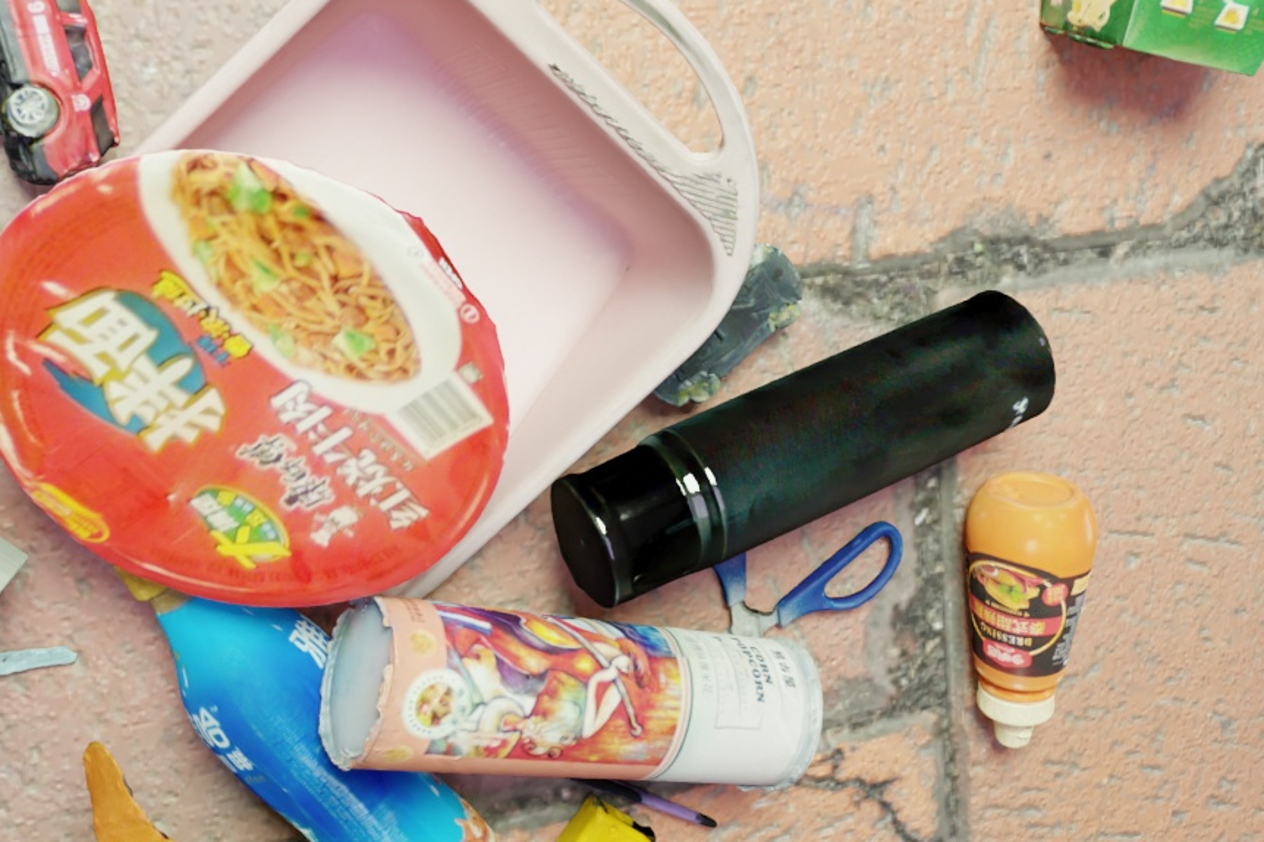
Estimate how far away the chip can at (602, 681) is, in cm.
58.7
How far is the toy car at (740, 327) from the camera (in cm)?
63.3
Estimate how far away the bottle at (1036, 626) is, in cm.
70.6
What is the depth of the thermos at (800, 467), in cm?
62.7
